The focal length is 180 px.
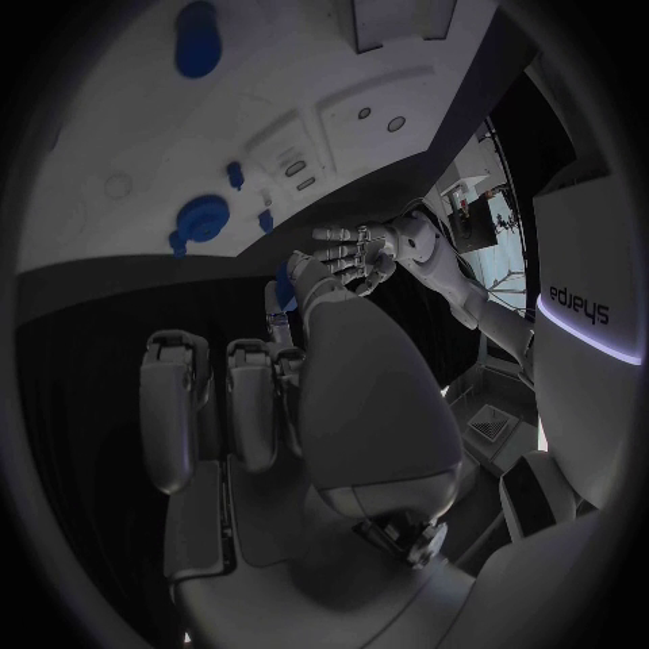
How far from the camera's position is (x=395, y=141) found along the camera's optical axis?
0.576 feet

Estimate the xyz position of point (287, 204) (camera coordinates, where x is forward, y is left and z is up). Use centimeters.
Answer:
(25.3, 5.0, 14.7)

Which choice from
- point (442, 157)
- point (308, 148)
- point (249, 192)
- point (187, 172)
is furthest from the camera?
point (442, 157)

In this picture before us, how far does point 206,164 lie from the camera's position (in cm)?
11.4

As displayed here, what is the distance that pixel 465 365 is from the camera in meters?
1.235

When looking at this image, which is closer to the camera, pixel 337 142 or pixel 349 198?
pixel 337 142

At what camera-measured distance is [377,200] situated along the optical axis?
39.0cm

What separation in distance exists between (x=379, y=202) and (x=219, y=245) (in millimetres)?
367

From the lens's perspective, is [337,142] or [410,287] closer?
[337,142]

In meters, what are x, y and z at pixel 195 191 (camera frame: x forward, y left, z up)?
(0.133, 0.120, 0.103)

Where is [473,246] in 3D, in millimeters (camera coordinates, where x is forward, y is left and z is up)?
(1206, -1363, 548)

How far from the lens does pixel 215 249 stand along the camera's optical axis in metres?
0.262

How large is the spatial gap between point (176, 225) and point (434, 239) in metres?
0.469

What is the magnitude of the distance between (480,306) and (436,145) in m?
0.385

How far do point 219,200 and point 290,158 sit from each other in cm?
8.3

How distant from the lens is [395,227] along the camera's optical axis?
355 mm

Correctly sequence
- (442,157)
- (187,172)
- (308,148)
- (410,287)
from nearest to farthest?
(187,172)
(308,148)
(442,157)
(410,287)

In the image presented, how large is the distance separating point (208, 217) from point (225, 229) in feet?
0.219

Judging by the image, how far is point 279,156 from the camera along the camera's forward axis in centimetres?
14.3

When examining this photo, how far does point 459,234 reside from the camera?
50.95 inches

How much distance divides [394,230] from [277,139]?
305 millimetres

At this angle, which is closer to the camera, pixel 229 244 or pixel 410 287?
pixel 229 244

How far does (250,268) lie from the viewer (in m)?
0.466
